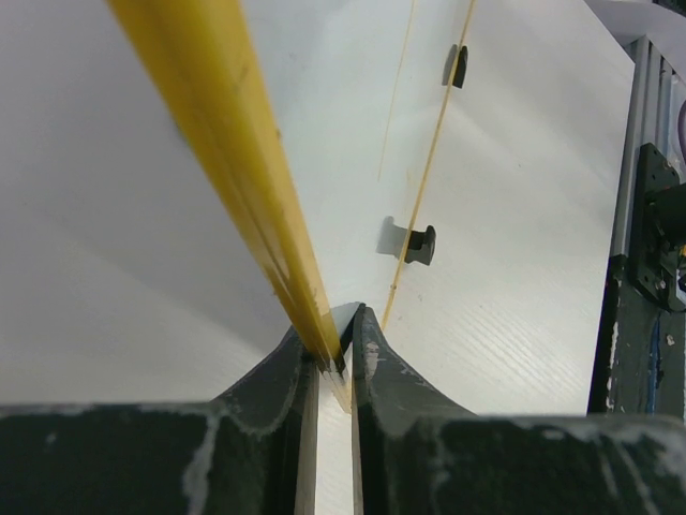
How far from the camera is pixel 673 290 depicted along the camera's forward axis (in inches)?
18.68

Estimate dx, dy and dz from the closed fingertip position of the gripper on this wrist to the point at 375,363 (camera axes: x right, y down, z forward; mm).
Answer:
(10, 3, -53)

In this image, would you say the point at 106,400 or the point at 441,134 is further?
the point at 441,134

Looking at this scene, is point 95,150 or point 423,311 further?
point 423,311

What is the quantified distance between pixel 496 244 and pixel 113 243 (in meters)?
0.269

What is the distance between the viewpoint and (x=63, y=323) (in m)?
0.196

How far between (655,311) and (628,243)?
0.237ft

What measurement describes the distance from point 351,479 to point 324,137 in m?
0.259

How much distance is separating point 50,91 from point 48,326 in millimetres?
111

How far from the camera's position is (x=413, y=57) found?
0.354 m

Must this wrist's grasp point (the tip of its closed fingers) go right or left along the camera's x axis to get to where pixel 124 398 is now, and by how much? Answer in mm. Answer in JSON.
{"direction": "left", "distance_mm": 93}

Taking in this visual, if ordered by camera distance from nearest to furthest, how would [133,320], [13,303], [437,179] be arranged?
[13,303], [133,320], [437,179]

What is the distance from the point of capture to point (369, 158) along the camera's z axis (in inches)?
12.14

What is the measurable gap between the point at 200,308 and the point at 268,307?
3.6cm

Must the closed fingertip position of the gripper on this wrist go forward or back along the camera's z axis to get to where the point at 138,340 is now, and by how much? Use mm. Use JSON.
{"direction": "forward", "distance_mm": 61}

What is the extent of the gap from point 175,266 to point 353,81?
177 millimetres

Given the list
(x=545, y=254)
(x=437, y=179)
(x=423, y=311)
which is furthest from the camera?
(x=545, y=254)

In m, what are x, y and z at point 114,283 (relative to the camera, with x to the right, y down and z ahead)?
(-0.105, 0.012, 0.211)

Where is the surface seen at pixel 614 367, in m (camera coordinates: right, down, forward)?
(0.237, 0.096, 0.403)

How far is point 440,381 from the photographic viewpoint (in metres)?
0.297

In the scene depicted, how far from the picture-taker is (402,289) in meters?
0.298

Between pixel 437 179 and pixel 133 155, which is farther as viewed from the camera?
pixel 437 179

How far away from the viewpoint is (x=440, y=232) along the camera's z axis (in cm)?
32.9

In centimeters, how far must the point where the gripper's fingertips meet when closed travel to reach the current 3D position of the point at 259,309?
10.4

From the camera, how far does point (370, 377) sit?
88 mm

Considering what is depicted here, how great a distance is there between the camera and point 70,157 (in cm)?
21.4

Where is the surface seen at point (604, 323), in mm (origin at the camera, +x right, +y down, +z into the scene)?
(238, 60, 421)
